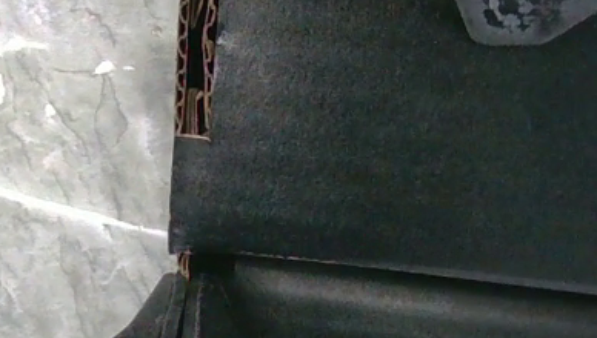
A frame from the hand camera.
Input: depth from camera for the spot at pixel (525, 63)
I need it in cm. A rough figure will do. Just the number.
Output: 12
Input: depth from camera for the spot at pixel (94, 254)
I need it in cm. A rough figure will do. Just the number.
Output: 16
Input: depth from camera for the spot at pixel (17, 53)
I need it in cm. A rough figure will do. Just the number.
Output: 15
Input: depth from camera for the spot at pixel (353, 312)
I need it in cm. A rough figure will do. Just the number.
Output: 15
Input: depth from camera for the spot at pixel (588, 260)
I need it in cm. A rough figure will do. Just the number.
Output: 13
Input: depth from camera for the spot at pixel (470, 214)
I need it in cm. A rough figure will do. Just the number.
Output: 13
